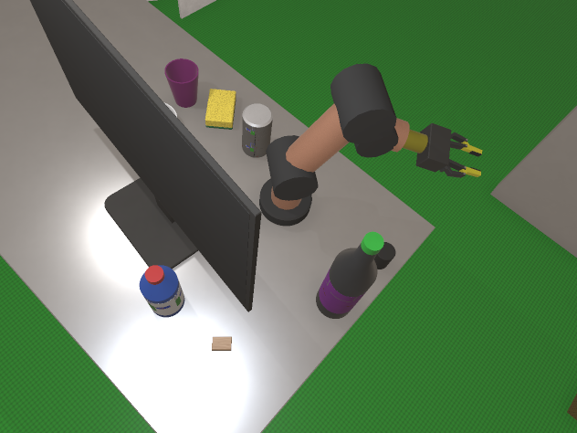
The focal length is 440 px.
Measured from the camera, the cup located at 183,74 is 107 cm away.
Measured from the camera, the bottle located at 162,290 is 75 cm away.
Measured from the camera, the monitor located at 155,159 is 66 cm away.
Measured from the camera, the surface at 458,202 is 211 cm away.
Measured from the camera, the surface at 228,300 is 88 cm away.
